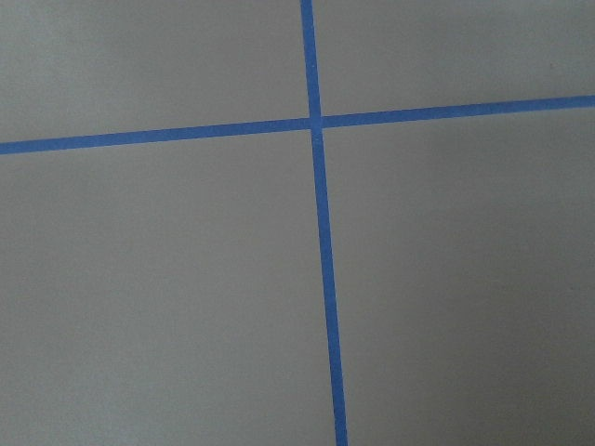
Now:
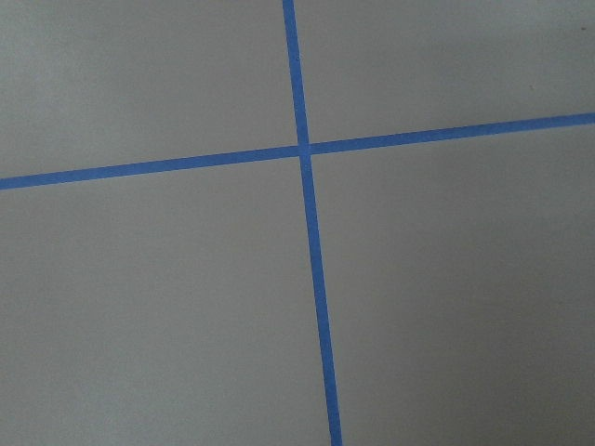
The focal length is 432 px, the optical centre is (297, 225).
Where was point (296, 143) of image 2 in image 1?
[307, 115]
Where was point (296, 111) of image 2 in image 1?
[308, 81]
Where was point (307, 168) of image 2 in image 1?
[318, 142]
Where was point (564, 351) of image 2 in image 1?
[573, 336]
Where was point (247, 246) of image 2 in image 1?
[254, 221]
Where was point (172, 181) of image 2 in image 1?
[177, 151]
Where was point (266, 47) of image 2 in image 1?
[279, 14]
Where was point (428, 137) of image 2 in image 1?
[443, 114]
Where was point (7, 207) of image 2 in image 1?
[4, 173]
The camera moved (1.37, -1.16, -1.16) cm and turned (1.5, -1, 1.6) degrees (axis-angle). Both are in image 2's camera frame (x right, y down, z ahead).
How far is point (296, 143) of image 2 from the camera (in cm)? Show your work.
Same point in image 1: (307, 115)
Lens distortion: small
Corrected for the turn = (307, 115) rotated by (-1.5, 1, -1.6) degrees = (312, 127)
Parallax in x = 312 - 296 = 16 px
Pixels from centre = 312 - 297 = 15 px
Depth = (focal length * move right - pixels from centre * move ahead) / parallax = (432 * 1.37 - 15 * (-1.16)) / 16 = (591.84 - (-17.4)) / 16 = 609.24 / 16 = 38.1 cm
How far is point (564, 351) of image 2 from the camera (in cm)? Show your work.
Same point in image 1: (573, 336)
Lens distortion: small
Corrected for the turn = (573, 336) rotated by (-1.5, 1, -1.6) degrees = (589, 341)
Parallax in x = 589 - 564 = 25 px
Pixels from centre = 589 - 297 = 292 px
Depth = (focal length * move right - pixels from centre * move ahead) / parallax = (432 * 1.37 - 292 * (-1.16)) / 25 = (591.84 - (-338.72)) / 25 = 930.56 / 25 = 37.2 cm
